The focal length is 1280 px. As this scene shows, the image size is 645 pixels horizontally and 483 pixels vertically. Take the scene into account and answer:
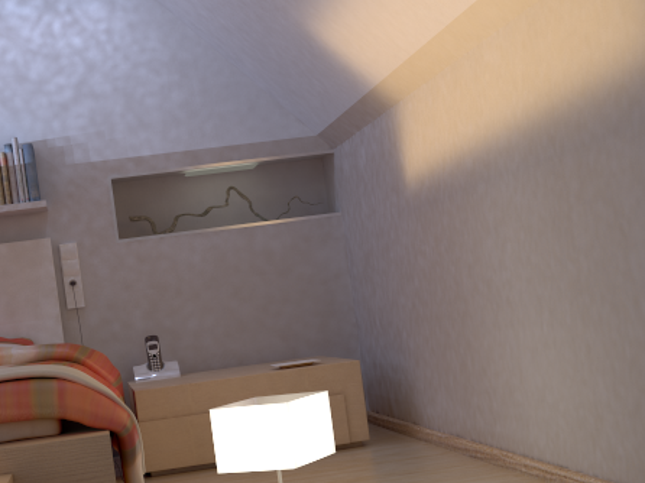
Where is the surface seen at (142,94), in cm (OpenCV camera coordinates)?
(-80, -65, 572)

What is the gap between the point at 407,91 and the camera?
4.50m

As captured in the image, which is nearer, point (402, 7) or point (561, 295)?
point (561, 295)

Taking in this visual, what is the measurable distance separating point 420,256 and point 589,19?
1747 mm

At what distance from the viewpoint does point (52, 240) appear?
5602 millimetres

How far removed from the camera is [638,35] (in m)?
2.75

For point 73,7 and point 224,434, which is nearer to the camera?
point 224,434

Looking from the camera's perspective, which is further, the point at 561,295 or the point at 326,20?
the point at 326,20

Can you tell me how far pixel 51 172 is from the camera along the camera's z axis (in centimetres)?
562

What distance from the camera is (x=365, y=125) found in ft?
17.0

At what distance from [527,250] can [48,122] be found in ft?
9.17

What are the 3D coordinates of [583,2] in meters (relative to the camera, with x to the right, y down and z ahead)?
(0.59, -0.54, 3.00)

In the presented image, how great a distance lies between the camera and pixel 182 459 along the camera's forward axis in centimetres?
470

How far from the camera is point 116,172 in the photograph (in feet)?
18.6

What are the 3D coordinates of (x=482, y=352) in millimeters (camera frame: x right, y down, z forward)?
(496, 346, 4025)

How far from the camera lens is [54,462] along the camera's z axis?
8.52 feet

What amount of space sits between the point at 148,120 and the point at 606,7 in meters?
3.15

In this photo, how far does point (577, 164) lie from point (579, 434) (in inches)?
27.6

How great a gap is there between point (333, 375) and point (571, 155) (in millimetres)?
1904

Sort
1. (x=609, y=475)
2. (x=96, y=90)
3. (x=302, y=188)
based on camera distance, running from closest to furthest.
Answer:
(x=609, y=475)
(x=96, y=90)
(x=302, y=188)

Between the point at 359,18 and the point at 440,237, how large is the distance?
0.77 metres

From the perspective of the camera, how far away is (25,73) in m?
5.63

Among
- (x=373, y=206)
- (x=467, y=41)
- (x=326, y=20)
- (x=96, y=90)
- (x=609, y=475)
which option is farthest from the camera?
(x=96, y=90)
